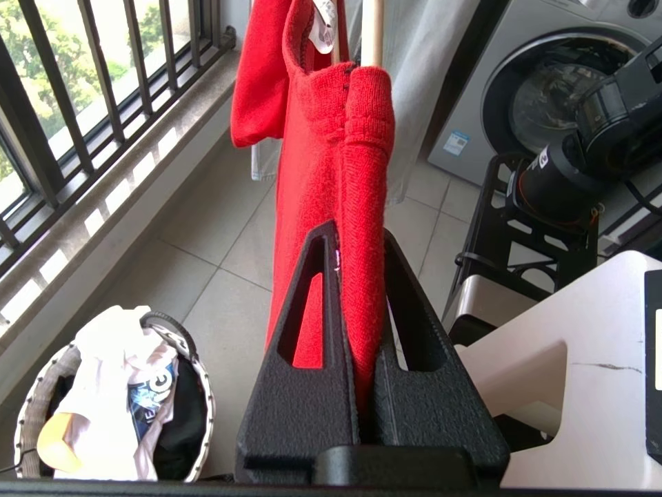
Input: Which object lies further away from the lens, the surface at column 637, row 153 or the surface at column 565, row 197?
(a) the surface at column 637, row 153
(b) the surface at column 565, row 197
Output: (b)
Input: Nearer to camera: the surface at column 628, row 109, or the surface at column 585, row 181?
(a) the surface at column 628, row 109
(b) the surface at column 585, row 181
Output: (a)
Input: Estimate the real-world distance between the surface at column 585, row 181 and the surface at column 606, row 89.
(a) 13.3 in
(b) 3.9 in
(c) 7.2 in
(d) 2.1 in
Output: (b)
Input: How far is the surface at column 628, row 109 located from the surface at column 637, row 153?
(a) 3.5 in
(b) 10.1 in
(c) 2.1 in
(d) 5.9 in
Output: (c)
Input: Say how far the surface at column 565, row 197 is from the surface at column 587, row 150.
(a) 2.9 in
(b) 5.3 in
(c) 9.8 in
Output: (a)
